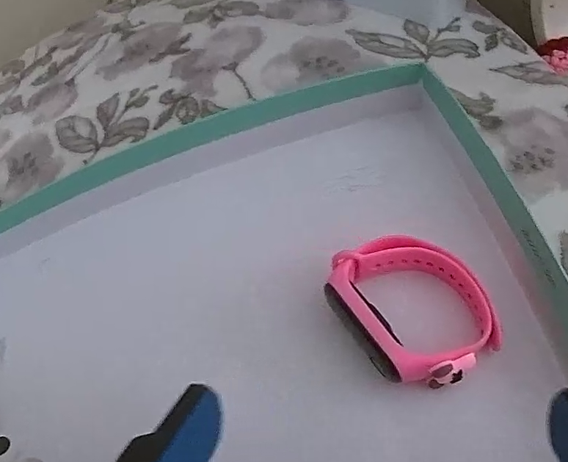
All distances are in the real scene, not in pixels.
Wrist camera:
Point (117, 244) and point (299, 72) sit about 146 mm from each other.
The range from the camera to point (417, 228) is 190 mm.
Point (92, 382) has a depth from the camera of 185 mm.
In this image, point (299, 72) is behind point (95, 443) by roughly 98 mm.
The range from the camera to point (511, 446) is 133 mm.
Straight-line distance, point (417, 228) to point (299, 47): 160 mm.
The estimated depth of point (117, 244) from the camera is 221 mm.
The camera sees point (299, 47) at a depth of 283 mm.
